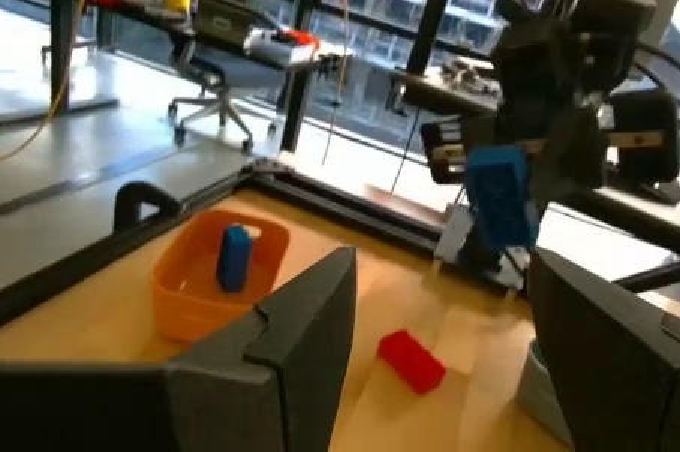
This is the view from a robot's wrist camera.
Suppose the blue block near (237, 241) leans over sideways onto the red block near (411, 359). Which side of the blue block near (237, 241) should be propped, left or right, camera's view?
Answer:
right
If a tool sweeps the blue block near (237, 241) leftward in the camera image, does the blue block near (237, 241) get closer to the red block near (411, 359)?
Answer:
no
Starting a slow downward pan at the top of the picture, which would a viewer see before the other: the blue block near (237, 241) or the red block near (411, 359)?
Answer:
the blue block
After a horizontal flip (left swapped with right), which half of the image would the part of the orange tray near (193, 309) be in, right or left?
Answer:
right
